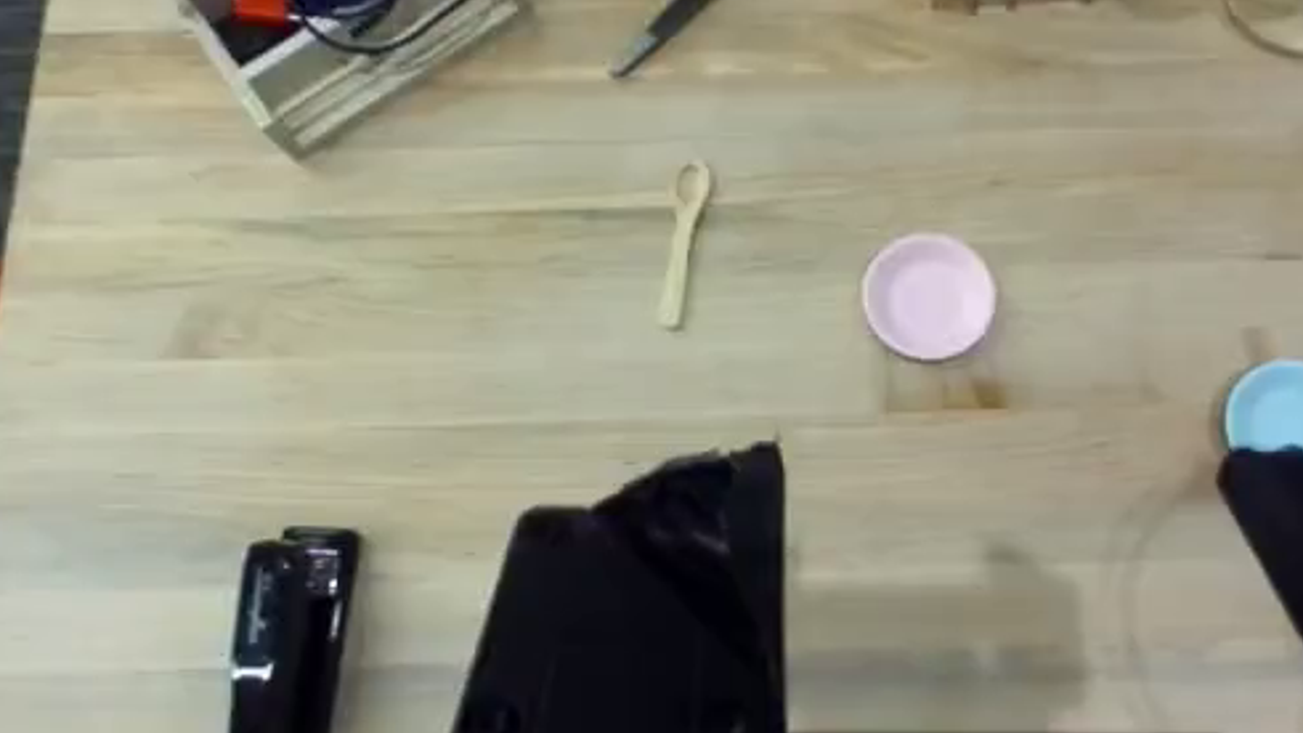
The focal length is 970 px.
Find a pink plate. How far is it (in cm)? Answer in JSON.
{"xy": [927, 277], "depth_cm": 59.1}
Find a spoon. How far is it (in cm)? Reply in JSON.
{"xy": [696, 173], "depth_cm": 61.4}
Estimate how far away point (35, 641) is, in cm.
55.3
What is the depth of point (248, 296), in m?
0.600
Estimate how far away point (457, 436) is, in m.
0.577
